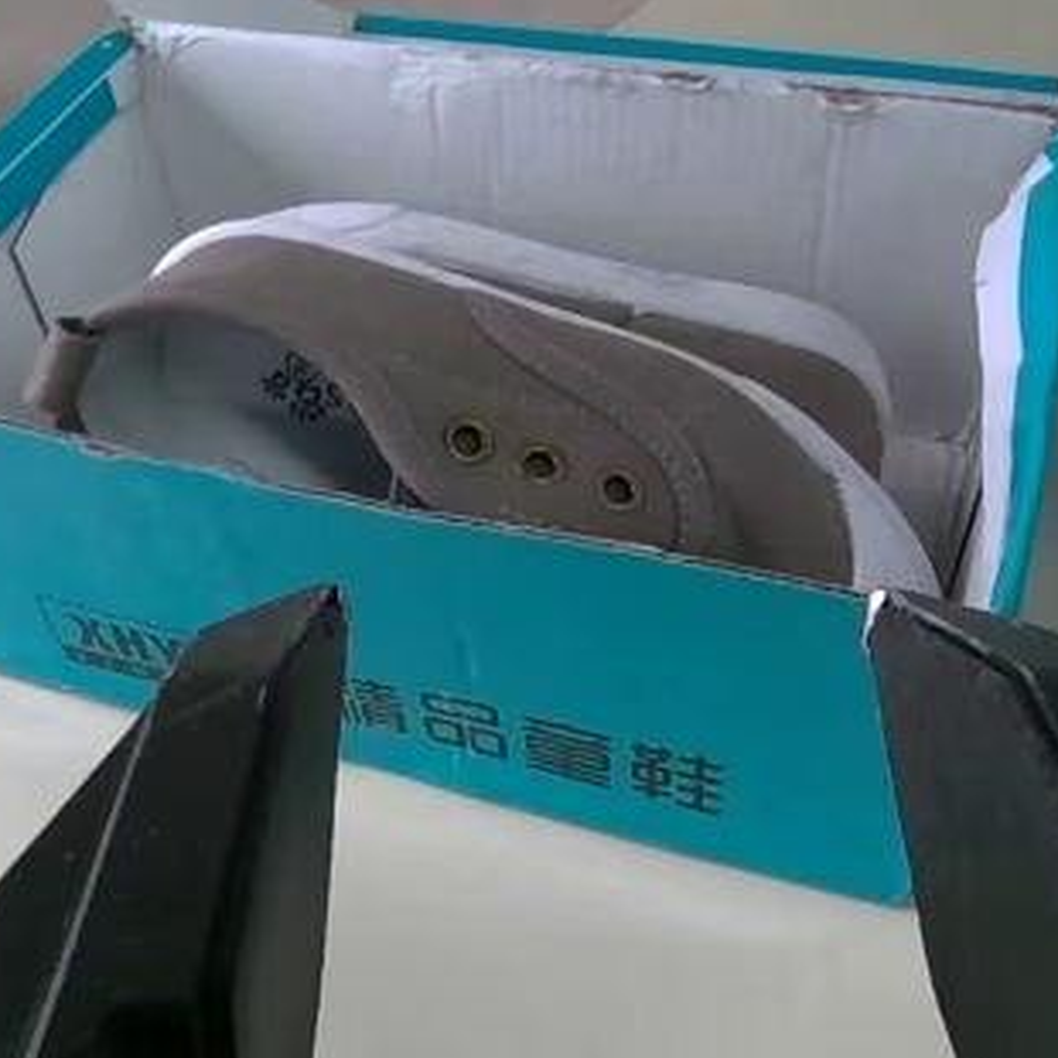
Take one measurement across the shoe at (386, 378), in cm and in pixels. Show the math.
Actual size ≈ 13.7 cm
Edge pixels: (99, 313), (881, 492)
Apparent size = √((881 − 99)² + (492 − 313)²) = 802 px
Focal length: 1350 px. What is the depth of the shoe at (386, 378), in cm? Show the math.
Depth = focal length × actual size / apparent size = 1350 × 13.7 / 802 = 23.1 cm
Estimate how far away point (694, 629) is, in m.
0.201
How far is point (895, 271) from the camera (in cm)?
27.8
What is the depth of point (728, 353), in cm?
24.7
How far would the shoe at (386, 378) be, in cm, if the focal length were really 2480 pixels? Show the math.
Depth = focal length × actual size / apparent size = 2480 × 13.7 / 802 = 42.4 cm
